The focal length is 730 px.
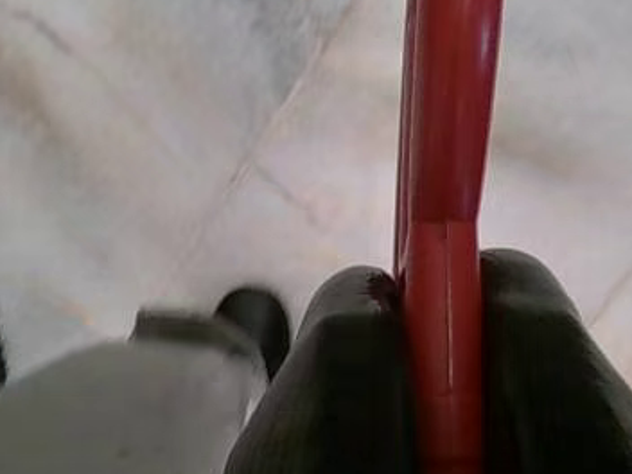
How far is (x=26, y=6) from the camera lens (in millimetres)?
615

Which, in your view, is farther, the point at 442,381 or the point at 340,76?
the point at 340,76

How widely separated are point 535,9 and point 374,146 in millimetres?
172

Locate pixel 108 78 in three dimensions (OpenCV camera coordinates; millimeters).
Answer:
(-171, -131, 614)

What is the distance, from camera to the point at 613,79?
599 mm

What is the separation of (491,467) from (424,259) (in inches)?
0.88

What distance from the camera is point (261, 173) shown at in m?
0.612

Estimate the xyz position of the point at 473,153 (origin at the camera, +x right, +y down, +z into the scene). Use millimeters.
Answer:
(16, -9, 75)

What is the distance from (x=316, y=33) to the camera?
60.6 cm

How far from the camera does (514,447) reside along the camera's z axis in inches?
2.34

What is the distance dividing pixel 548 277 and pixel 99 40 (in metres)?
0.594

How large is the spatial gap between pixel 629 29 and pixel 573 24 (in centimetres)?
4.6

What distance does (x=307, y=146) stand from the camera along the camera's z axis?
23.99 inches

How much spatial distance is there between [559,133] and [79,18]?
0.407m

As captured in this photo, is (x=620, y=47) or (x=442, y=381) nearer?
(x=442, y=381)

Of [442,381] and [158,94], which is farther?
[158,94]

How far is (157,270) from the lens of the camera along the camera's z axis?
618 mm

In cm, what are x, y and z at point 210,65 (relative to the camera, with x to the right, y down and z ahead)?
(-8.6, -14.0, 61.0)

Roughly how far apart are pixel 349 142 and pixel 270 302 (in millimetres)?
148

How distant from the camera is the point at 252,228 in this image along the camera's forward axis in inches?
24.15

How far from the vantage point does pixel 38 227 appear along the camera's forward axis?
0.620 metres
